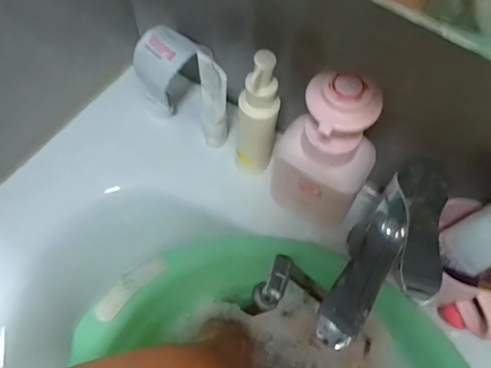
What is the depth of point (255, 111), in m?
0.444
